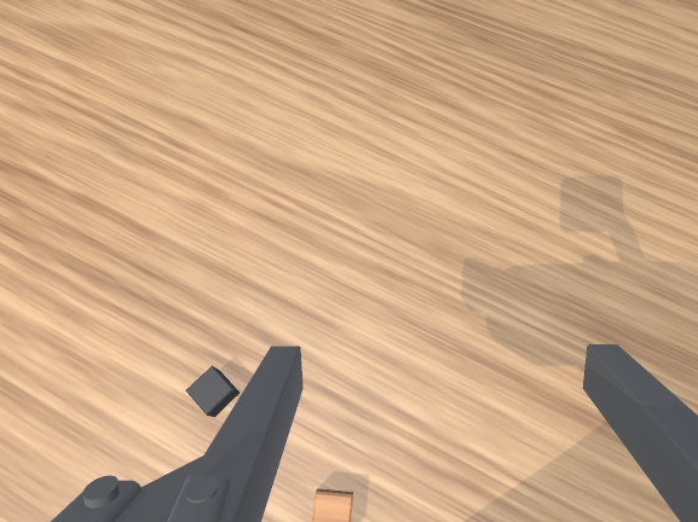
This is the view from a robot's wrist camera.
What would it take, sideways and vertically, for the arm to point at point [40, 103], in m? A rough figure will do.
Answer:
left 0.31, then up 0.07
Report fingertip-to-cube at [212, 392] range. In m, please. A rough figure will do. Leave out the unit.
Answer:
0.21
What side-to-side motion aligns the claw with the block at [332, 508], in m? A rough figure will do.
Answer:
left 0.04
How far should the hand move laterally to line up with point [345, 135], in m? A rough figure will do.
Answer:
left 0.05
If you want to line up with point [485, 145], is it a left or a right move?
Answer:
right
